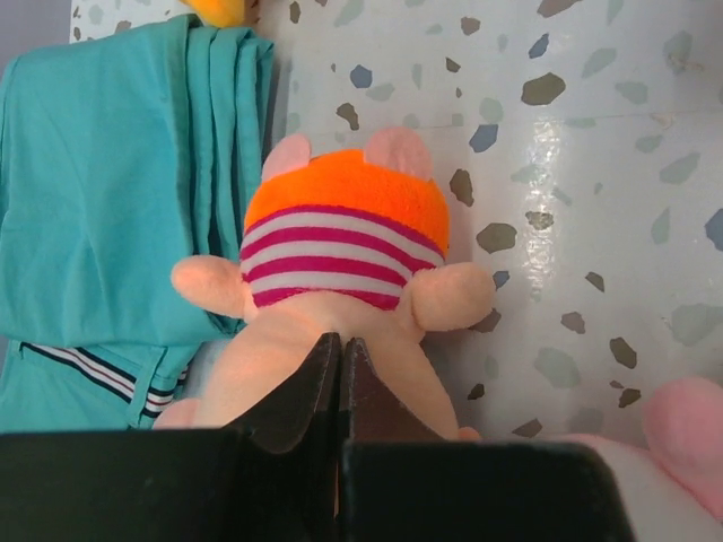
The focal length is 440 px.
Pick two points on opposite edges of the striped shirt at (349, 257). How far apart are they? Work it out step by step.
Physical size ≈ 8.3 cm
Opposite edges: (241, 255), (443, 259)
Apparent size = √((443 - 241)² + (259 - 255)²) = 202 px
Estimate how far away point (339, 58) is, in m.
0.255
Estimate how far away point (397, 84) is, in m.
0.238
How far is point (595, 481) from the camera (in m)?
0.032
